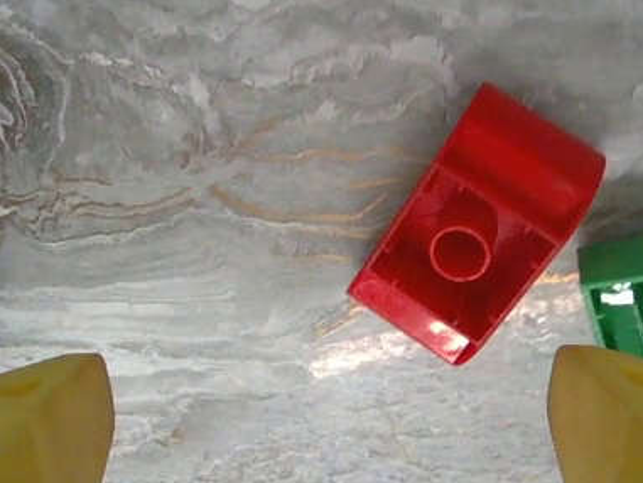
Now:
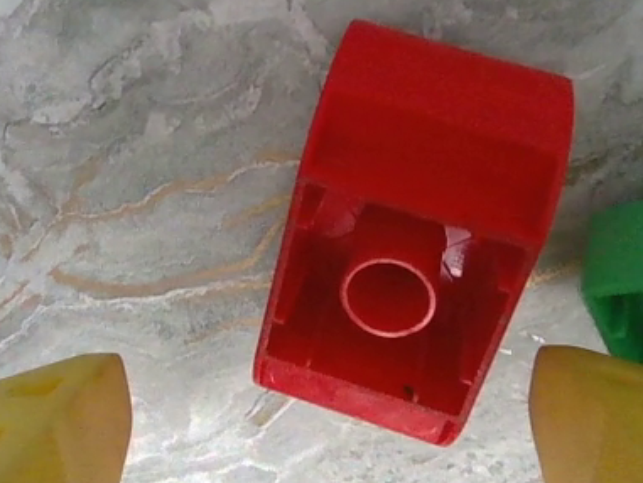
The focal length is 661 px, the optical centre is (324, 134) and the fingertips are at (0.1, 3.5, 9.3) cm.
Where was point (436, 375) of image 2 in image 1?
[470, 313]
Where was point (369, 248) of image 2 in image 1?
[458, 220]
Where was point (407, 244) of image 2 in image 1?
[483, 224]
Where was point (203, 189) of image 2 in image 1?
[341, 160]
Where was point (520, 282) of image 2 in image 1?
[544, 264]
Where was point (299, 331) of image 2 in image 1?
[393, 262]
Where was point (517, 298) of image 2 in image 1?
[540, 273]
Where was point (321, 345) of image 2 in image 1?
[405, 273]
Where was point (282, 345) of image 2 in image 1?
[382, 266]
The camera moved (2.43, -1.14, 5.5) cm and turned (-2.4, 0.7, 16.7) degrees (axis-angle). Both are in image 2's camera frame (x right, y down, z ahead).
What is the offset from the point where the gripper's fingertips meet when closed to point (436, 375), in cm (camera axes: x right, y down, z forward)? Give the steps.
In image 1: (470, 313)
Lens distortion: small
With the camera's turn undone = (470, 313) rotated by (2.4, -0.7, -16.7) degrees = (501, 236)
Disparity in y = 236 − 375 = -139 px
Pixels from centre = 236 − 134 = 102 px
Depth = (focal length × move down − pixels from centre × move ahead) ÷ disparity = (661 × (-1.14) − 102 × 5.5) ÷ (-139) = (-753.54 − 561) ÷ (-139) = -1314.54 ÷ (-139) = 9.5 cm
Right of the camera = (x − centre x) × depth ÷ focal length = (436 − 324) × 9.5 ÷ 661 = 1.6 cm
Down from the camera = (y − centre y) × depth ÷ focal length = (375 − 134) × 9.5 ÷ 661 = 3.5 cm
From the fingertips = (right, down, depth) − fingertips = (1.6, 3.5, 9.5) − (0.1, 3.5, 9.3) = (1.5, 0.0, 0.2) cm
Would closing now pinch that exact spot? yes
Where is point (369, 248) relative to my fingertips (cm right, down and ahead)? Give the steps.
In image 1: (458, 220)
Lens distortion: small
With the camera's turn undone = (458, 220) rotated by (2.4, -0.7, -16.7) degrees = (464, 152)
Disparity in y = 152 − 248 = -96 px
Pixels from centre = 152 − 134 = 18 px
Depth = (focal length × move down − pixels from centre × move ahead) ÷ disparity = (661 × (-1.14) − 18 × 5.5) ÷ (-96) = (-753.54 − 99) ÷ (-96) = -852.54 ÷ (-96) = 8.9 cm
Right of the camera = (x − centre x) × depth ÷ focal length = (369 − 324) × 8.9 ÷ 661 = 0.6 cm
Down from the camera = (y − centre y) × depth ÷ focal length = (248 − 134) × 8.9 ÷ 661 = 1.5 cm
From the fingertips = (right, down, depth) − fingertips = (0.6, 1.5, 8.9) − (0.1, 3.5, 9.3) = (0.5, -2.0, -0.4) cm
Would closing now pinch that exact spot? no
